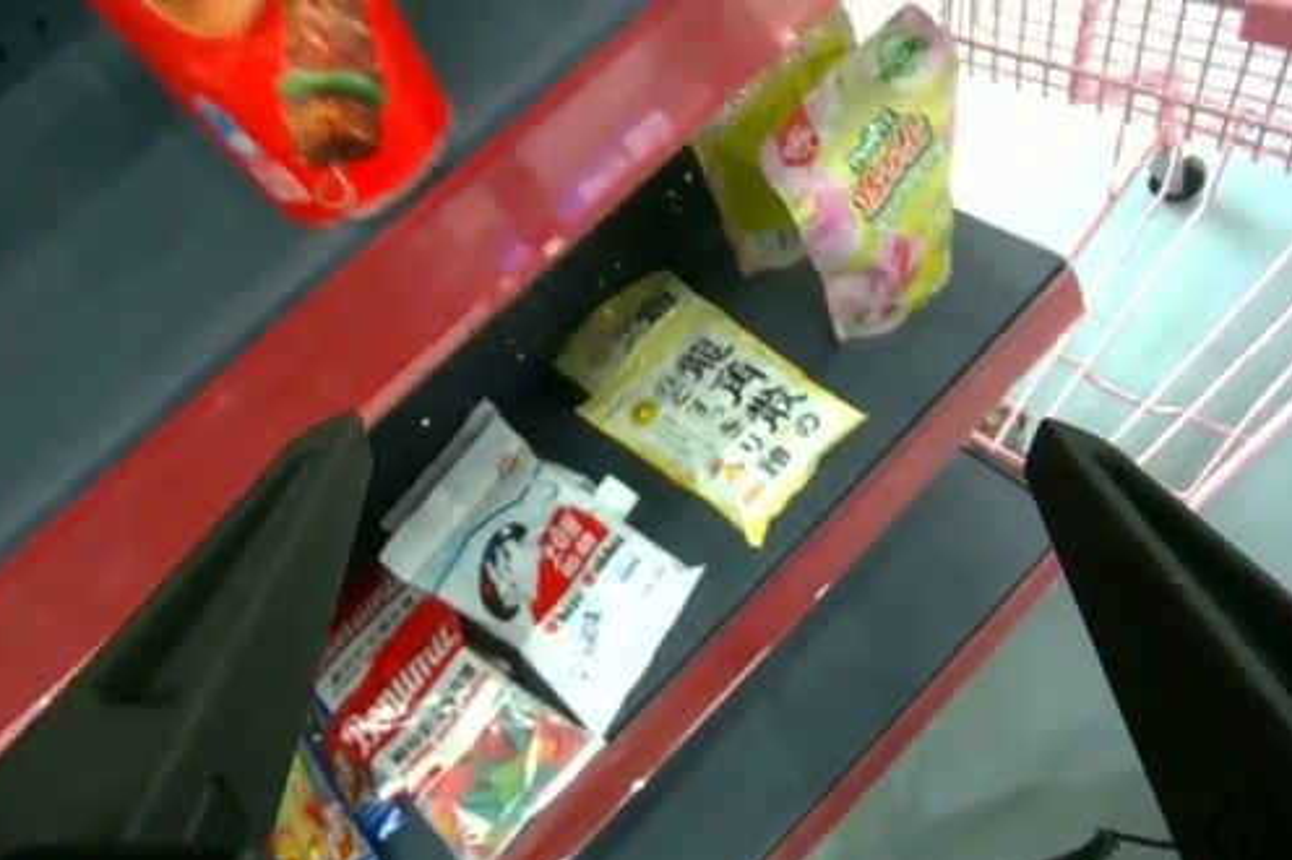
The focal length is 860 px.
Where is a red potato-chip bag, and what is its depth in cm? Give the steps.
Position in the image: (464, 744)
Edge pixels: (375, 665), (537, 812)
Apparent span = √((537 - 375)² + (812 - 665)²) = 219 px
Real span ≈ 16.1 cm
Depth = focal length × real span / apparent span = 860 × 16.1 / 219 = 63.2 cm
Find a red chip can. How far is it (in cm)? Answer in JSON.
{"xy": [303, 76], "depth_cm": 22.8}
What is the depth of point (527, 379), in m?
0.759
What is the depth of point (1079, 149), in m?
1.271
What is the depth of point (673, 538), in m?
0.649
